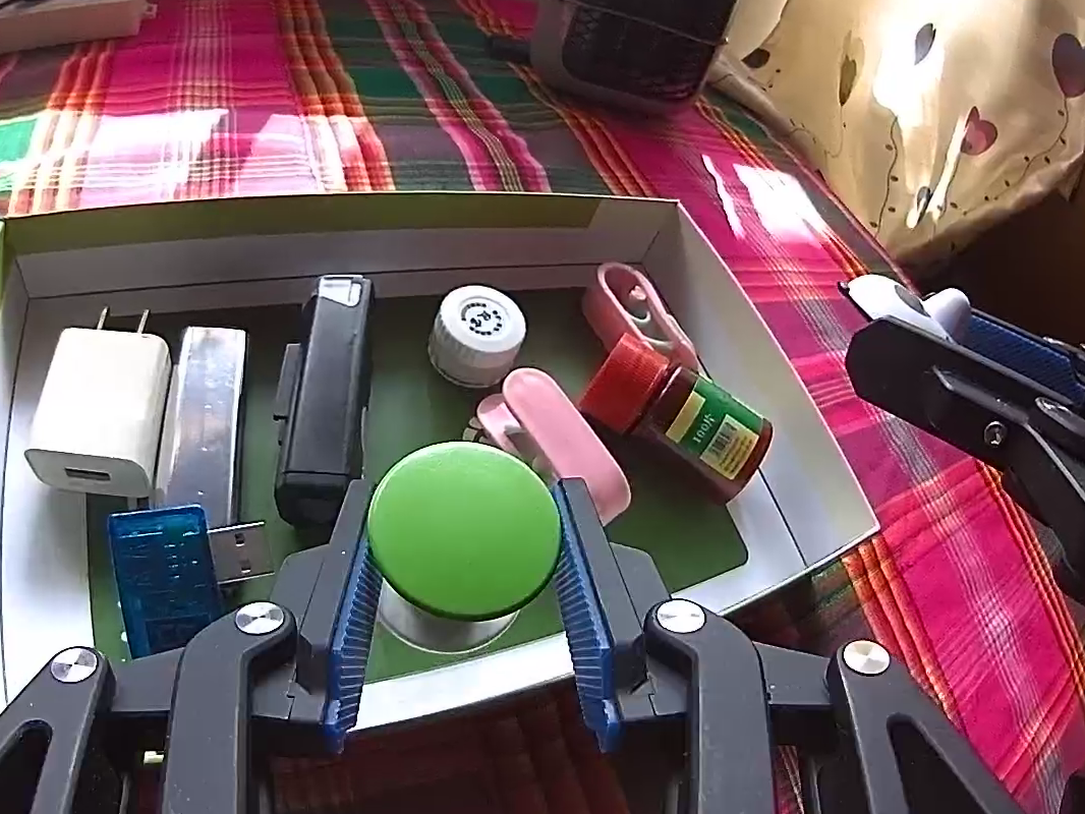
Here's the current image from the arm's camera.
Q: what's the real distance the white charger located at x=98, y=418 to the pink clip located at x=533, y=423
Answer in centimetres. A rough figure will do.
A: 11 centimetres
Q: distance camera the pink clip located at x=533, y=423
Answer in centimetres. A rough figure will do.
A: 16 centimetres
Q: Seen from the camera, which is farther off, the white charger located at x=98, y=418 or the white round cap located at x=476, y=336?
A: the white round cap
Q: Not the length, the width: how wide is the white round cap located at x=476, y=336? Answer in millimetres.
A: 26 millimetres
